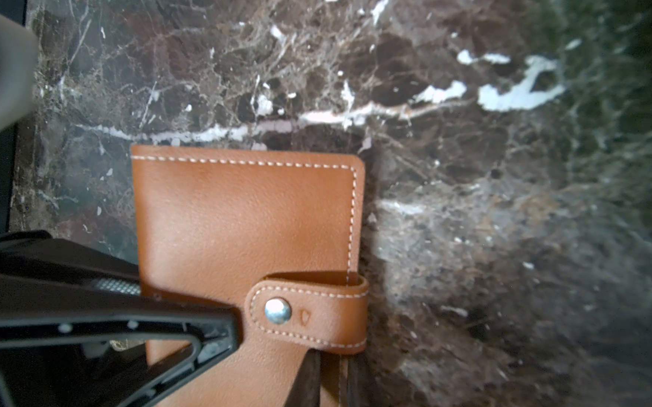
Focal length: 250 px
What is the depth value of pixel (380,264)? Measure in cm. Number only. 9.4
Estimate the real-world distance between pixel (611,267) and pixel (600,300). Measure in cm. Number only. 0.9
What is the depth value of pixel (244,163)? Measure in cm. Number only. 8.3
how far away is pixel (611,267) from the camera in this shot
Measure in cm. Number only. 6.5
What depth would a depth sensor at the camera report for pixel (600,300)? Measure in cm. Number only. 6.5
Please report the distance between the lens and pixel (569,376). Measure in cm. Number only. 6.7
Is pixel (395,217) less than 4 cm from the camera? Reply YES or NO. NO
